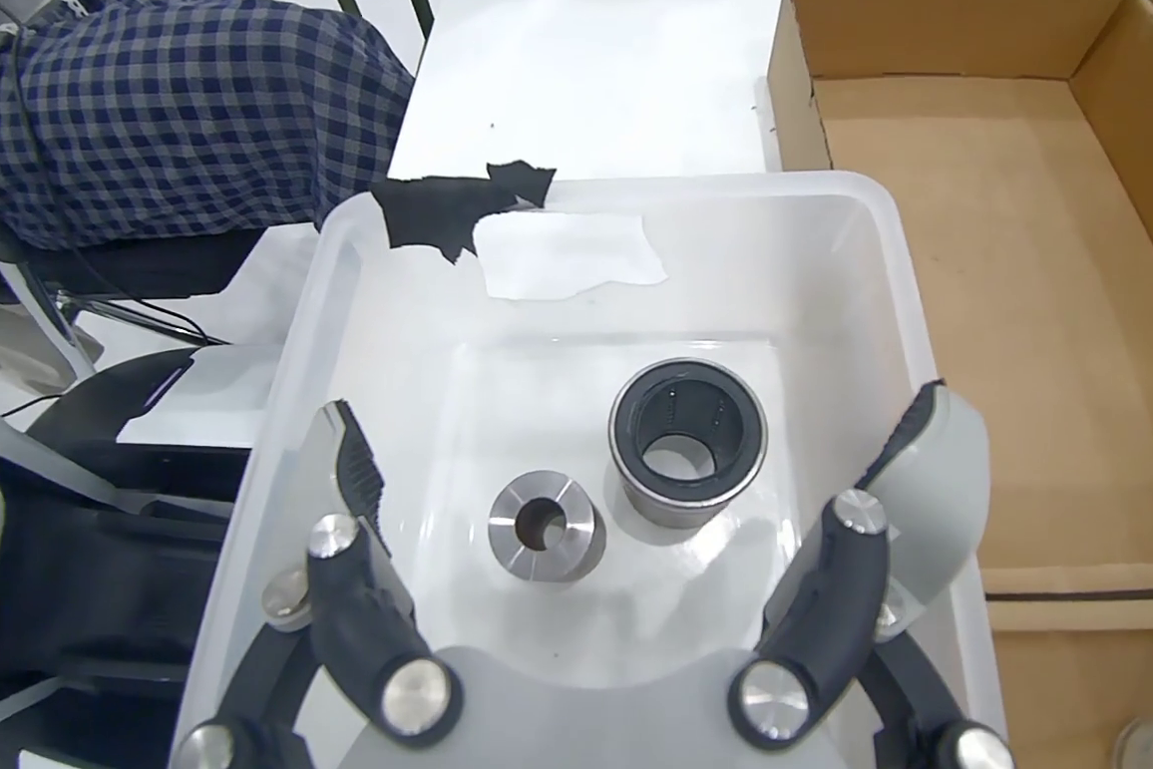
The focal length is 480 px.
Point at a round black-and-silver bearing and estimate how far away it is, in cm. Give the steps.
Location: (701, 402)
Edges: (624, 485), (747, 386)
Size in pixels = √((747 − 624)² + (485 − 386)²) = 158 px
Physical size ≈ 5.3 cm
Depth = focal length × physical size ÷ size in pixels = 480 × 5.3 ÷ 158 = 16.1 cm
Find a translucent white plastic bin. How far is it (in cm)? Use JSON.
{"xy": [790, 281], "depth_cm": 20.1}
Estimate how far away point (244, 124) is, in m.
0.374
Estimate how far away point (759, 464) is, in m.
0.149
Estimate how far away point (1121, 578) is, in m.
0.129
